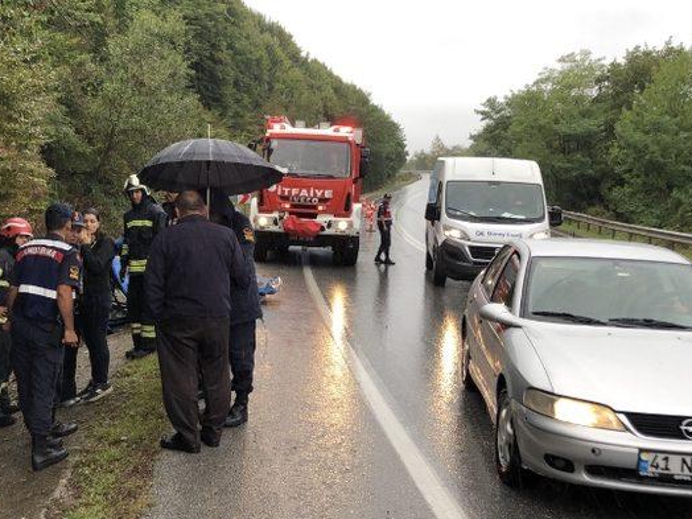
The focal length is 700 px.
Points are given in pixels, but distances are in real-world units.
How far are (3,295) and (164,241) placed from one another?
201 centimetres

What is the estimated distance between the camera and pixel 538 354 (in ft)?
14.6

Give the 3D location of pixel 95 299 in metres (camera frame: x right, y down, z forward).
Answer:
(-2.25, 0.36, 6.24)

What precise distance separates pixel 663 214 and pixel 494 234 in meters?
31.4

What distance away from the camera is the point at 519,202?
12.8 m

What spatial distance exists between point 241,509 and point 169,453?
1.03 meters

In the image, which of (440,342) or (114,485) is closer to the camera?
(114,485)

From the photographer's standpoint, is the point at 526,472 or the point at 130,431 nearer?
the point at 526,472

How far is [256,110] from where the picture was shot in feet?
206

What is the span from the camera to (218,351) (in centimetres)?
494

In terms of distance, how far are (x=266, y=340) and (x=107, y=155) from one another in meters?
14.2

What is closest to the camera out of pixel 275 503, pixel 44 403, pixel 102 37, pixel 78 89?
pixel 275 503

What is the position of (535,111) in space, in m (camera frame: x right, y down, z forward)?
(14.25, -11.14, 53.45)

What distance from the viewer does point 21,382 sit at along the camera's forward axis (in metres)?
5.01

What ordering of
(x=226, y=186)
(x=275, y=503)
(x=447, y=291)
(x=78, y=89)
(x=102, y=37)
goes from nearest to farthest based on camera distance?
(x=275, y=503)
(x=226, y=186)
(x=447, y=291)
(x=78, y=89)
(x=102, y=37)

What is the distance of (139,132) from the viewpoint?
20390 millimetres

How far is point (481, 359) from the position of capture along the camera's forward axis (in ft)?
19.0

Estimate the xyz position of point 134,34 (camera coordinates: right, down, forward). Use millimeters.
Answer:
(-6903, -7314, 22658)

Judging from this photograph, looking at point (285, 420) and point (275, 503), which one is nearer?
point (275, 503)

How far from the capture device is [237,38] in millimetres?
61353

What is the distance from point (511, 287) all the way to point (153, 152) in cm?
1745

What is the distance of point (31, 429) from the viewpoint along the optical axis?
4.95m

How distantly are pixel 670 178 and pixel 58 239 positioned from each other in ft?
131
